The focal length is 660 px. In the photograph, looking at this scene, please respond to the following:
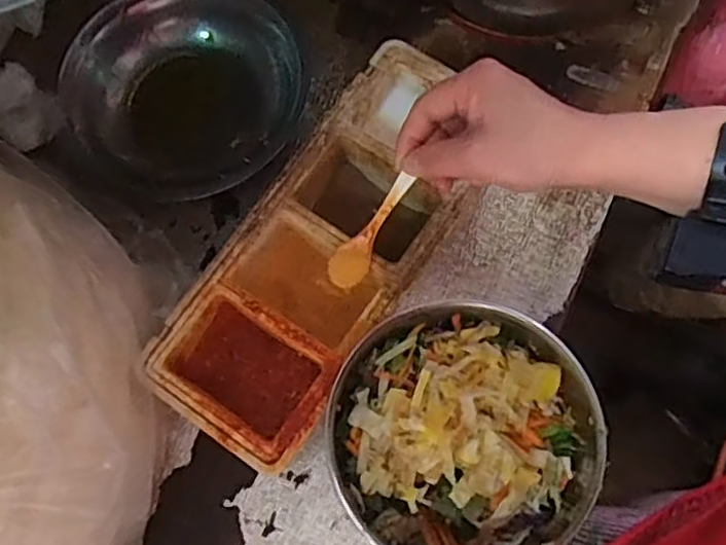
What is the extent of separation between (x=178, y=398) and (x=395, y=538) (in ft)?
0.54

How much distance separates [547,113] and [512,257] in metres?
0.18

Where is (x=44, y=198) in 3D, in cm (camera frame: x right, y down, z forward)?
(-18.6, -4.3, 38.7)

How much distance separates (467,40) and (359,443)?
354 millimetres

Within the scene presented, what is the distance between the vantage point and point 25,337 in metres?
0.32

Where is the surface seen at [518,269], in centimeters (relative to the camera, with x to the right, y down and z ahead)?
(12.2, -0.2, 51.6)

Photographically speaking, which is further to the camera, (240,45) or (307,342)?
(240,45)

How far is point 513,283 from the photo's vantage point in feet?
1.68

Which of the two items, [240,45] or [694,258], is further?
[240,45]

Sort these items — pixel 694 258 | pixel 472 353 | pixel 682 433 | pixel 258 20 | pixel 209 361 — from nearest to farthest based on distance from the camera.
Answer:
pixel 694 258 → pixel 472 353 → pixel 209 361 → pixel 258 20 → pixel 682 433

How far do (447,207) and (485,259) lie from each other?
82 millimetres

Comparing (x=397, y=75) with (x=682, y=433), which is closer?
(x=397, y=75)

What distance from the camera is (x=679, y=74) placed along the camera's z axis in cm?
63.7

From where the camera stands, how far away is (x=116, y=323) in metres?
0.41

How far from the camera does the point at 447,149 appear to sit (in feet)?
1.26

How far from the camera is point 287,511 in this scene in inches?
18.49

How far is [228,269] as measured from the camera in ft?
1.48

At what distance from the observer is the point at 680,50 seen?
638 mm

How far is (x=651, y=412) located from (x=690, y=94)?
63.5 centimetres

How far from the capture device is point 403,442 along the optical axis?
15.77 inches

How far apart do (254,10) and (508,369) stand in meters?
0.36

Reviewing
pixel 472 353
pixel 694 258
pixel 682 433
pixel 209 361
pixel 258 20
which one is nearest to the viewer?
pixel 694 258

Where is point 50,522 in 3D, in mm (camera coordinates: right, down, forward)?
(-145, 116, 308)
